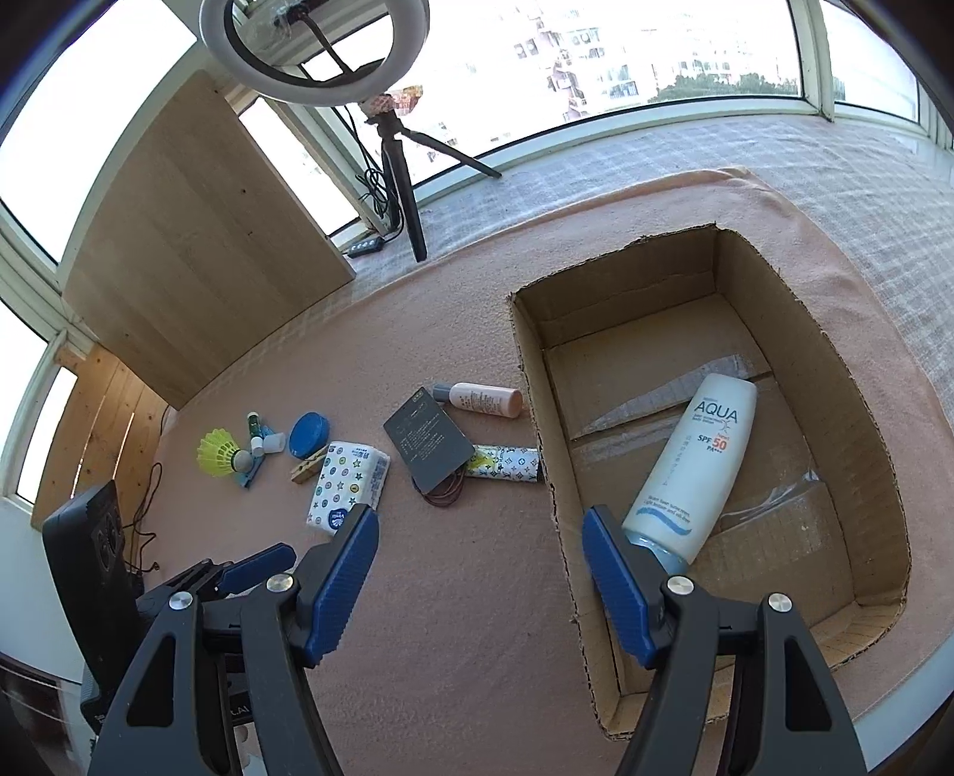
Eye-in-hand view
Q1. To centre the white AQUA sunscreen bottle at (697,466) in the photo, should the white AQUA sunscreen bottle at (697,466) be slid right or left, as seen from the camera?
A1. Left

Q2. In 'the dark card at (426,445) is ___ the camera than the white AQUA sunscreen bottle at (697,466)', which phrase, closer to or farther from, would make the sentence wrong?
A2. Closer to

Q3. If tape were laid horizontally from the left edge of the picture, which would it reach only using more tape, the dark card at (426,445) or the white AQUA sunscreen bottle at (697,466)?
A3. The white AQUA sunscreen bottle

